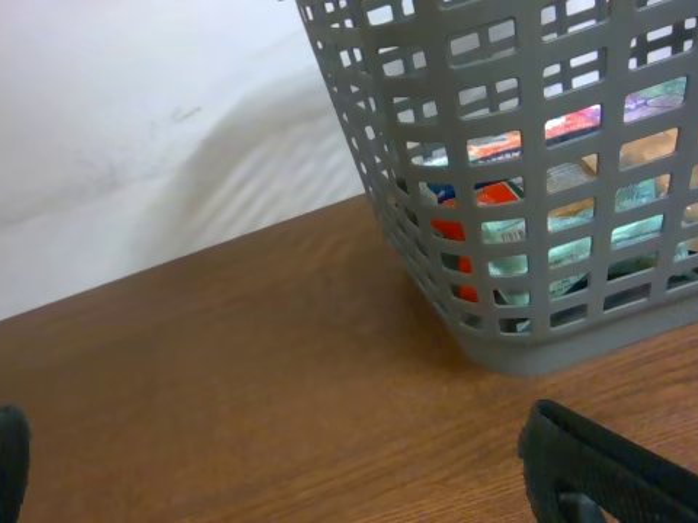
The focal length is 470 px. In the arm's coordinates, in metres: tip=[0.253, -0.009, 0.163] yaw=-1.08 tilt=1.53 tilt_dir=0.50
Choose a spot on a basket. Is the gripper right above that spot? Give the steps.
Basket: pixel (544, 116)
Where the gripper would land: below the image
Gap right in the image ≈ 0.113 m
Gap up in the image ≈ 0.137 m
Image right, in the arm's axes = (cos(yaw), sin(yaw)) = (cos(-1.08), sin(-1.08)) = (0.471, -0.882)
Image up, in the arm's axes = (-sin(yaw), cos(yaw)) = (0.882, 0.471)
Move = gap right * image right + gap up * image up = 0.113 * (0.471, -0.882) + 0.137 * (0.882, 0.471) = (0.174, -0.035) m
Goal = tip + move = (0.253, -0.009) + (0.174, -0.035) = (0.427, -0.044) m
Distance to move = sqrt(0.174^2 + (-0.035)^2) = 0.177 m
Lined up (within 0.02 m)? 0.177 >= 0.02, so no
